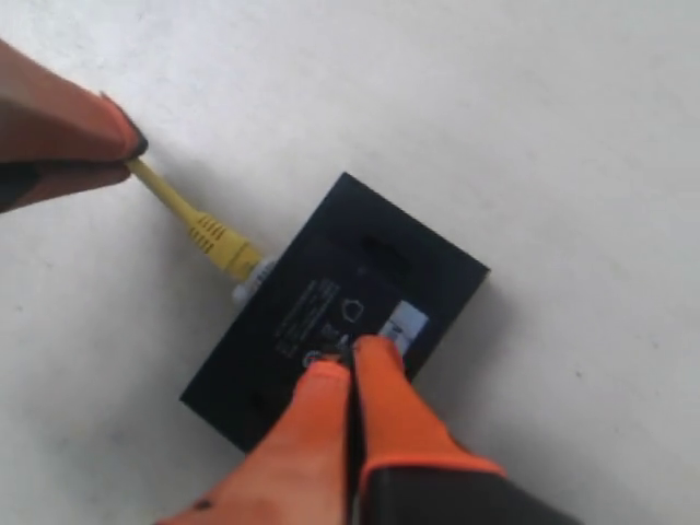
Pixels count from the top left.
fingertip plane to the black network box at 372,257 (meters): 0.038
